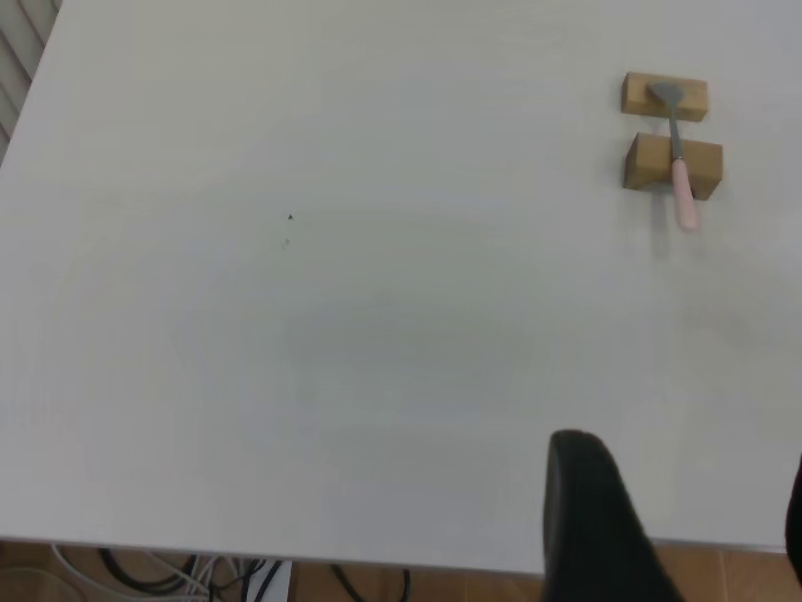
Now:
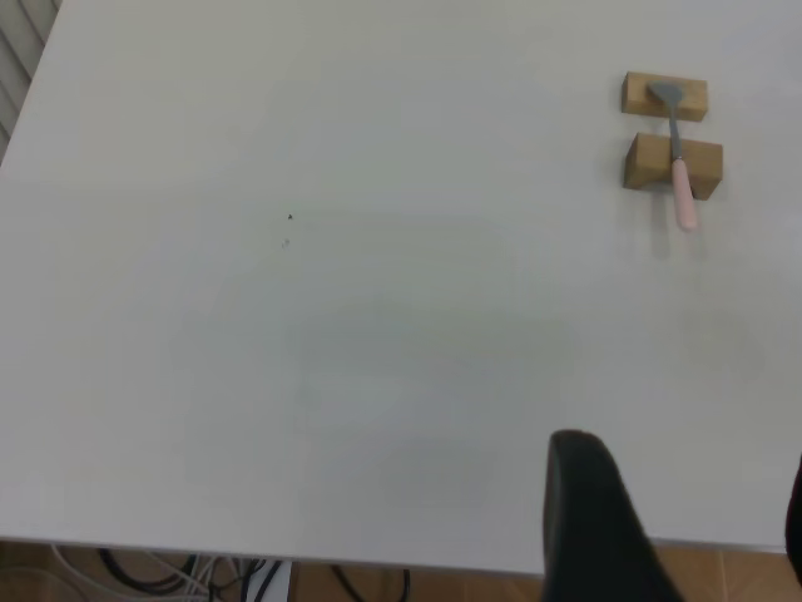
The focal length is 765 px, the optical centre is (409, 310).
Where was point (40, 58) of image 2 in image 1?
[40, 58]
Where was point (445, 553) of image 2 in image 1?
[446, 553]
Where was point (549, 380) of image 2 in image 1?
[549, 380]
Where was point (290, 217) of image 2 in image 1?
[291, 217]
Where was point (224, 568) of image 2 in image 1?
[224, 568]
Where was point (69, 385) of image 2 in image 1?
[70, 385]
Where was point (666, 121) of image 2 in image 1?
[665, 121]
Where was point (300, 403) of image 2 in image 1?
[300, 403]
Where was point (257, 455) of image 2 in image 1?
[258, 455]
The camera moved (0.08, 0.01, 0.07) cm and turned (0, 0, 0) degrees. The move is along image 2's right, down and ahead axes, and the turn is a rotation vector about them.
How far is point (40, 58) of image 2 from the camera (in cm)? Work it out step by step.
In image 1: (40, 58)
Lens distortion: small
Corrected for the turn = (40, 58) rotated by (0, 0, 0) degrees = (40, 58)
Shift in x = 40 - 40 = 0 px, too small to triangulate
Depth by eye ≈ 63.9 cm
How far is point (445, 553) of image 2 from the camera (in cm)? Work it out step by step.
In image 1: (446, 553)
Lens distortion: small
Corrected for the turn = (446, 553) rotated by (0, 0, 0) degrees = (446, 553)
Shift in x = 446 - 445 = 1 px, too small to triangulate
Depth by eye ≈ 46.0 cm
